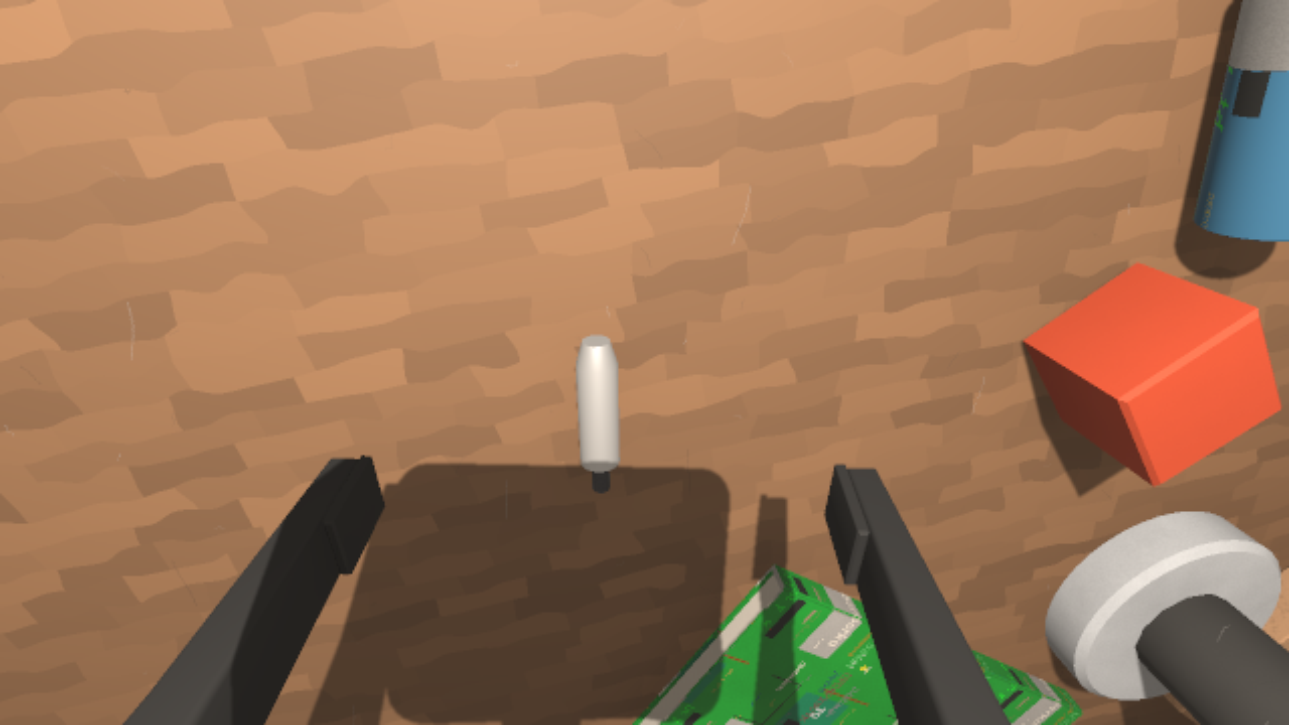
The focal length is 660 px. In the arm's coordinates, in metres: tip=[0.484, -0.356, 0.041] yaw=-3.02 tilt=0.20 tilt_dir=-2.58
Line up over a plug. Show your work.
Plug: pixel (599, 409)
Spot straight below the gripper: (582, 371)
Offset right in the image ≈ 0.004 m
Offset up in the image ≈ -0.012 m
Image right, in the arm's axes = (cos(yaw), sin(yaw)) = (cos(-3.02), sin(-3.02)) = (-0.993, -0.121)
Image up, in the arm's axes = (-sin(yaw), cos(yaw)) = (0.121, -0.993)
Move = offset right × image right + offset up × image up = 0.004 × (-0.993, -0.121) + (-0.012) × (0.121, -0.993) = (-0.005, 0.011) m
Goal = tip + move = (0.484, -0.356) + (-0.005, 0.011) = (0.479, -0.345) m
Distance to move = √((-0.005)² + 0.011²) = 0.012 m
Lined up to begin with (within 0.02 m)? 0.012 < 0.02, so yes
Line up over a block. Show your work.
Block: pixel (1157, 371)
Spot straight below the gripper: (582, 371)
Offset right in the image ≈ 0.151 m
Offset up in the image ≈ 0.003 m
Image right, in the arm's axes = (cos(yaw), sin(yaw)) = (cos(-3.02), sin(-3.02)) = (-0.993, -0.121)
Image up, in the arm's axes = (-sin(yaw), cos(yaw)) = (0.121, -0.993)
Move = offset right × image right + offset up × image up = 0.151 × (-0.993, -0.121) + 0.003 × (0.121, -0.993) = (-0.150, -0.021) m
Goal = tip + move = (0.484, -0.356) + (-0.150, -0.021) = (0.334, -0.377) m
Distance to move = √((-0.150)² + (-0.021)²) = 0.151 m
Lined up to begin with (within 0.02 m)? 0.151 ≥ 0.02, so no
